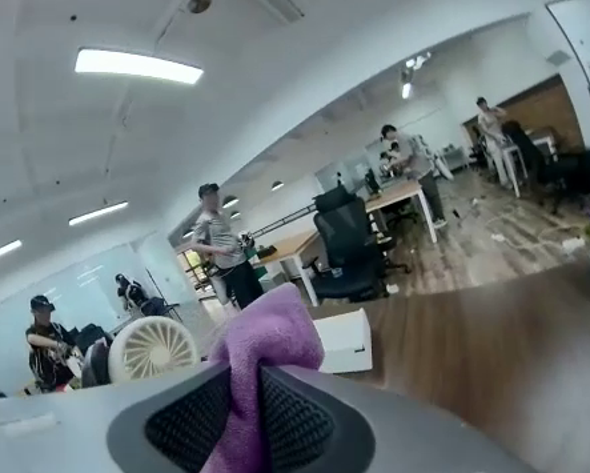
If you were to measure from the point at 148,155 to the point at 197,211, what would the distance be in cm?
166.7

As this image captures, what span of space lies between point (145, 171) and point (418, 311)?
17.670 feet

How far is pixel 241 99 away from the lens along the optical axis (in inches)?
110.87

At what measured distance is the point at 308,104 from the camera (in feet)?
8.263

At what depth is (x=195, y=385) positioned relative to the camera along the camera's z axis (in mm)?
60

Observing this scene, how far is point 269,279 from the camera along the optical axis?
10.989 ft

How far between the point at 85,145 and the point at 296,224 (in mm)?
3809

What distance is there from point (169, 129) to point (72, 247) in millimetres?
3310

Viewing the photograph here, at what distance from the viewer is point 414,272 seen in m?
2.117

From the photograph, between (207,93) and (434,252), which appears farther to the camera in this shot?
(207,93)

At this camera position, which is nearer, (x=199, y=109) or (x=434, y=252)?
(x=434, y=252)

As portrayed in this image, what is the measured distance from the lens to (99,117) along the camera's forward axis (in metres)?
1.987

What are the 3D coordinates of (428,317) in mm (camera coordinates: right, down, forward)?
(365, 202, 488)

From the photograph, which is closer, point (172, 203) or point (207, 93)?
point (207, 93)

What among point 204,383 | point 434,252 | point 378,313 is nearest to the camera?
point 204,383

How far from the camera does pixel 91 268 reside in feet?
9.600

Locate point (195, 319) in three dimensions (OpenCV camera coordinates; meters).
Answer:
(-2.134, 1.794, 3.777)

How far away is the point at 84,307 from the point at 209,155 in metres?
4.060

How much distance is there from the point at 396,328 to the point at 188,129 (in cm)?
433.5

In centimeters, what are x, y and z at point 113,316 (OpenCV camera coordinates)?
(-378.5, 164.0, 296.4)

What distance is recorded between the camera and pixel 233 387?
82 mm

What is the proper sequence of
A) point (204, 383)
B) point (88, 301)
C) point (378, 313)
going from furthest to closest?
point (88, 301), point (378, 313), point (204, 383)

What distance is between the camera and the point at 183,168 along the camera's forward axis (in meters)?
3.791
